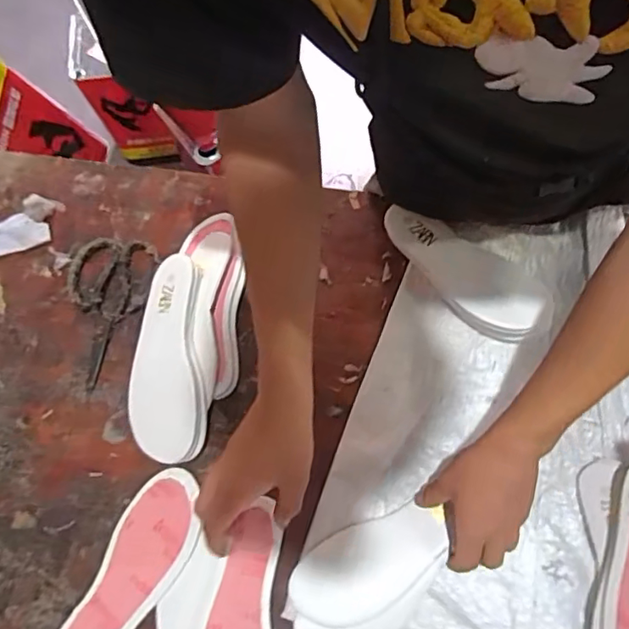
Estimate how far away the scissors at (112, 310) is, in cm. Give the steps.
Opposite edges: (139, 241), (86, 393)
True size across the view ≈ 18.5 cm
Size in the image = √((139 − 86)² + (393 − 241)²) = 161 px
Focal length ≈ 540 px
Distance = focal length × true size / size in the image = 540 × 18.5 / 161 = 62.0 cm
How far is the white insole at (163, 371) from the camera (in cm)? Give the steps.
Opposite edges: (169, 255), (169, 464)
True size across the view ≈ 22.3 cm
Size in the image = 464 − 255 = 209 px
Distance = focal length × true size / size in the image = 540 × 22.3 / 209 = 57.6 cm
